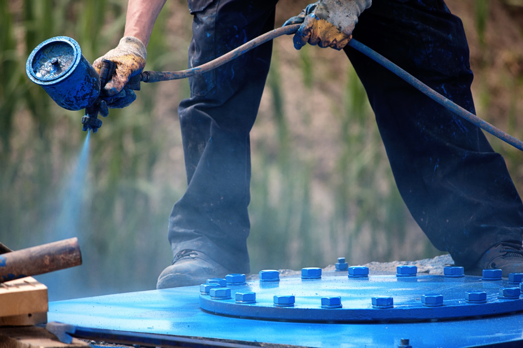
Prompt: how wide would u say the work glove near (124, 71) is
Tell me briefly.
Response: Around 0.10 m, I'd say.

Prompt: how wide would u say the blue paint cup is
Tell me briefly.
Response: Around 0.10 m, I'd say.

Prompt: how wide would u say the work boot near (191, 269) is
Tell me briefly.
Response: Around 0.09 m, I'd say.

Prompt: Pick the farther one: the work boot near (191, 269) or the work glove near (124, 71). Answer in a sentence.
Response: The work boot is farther.

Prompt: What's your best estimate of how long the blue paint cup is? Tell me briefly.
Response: Best guess, 0.16 m.

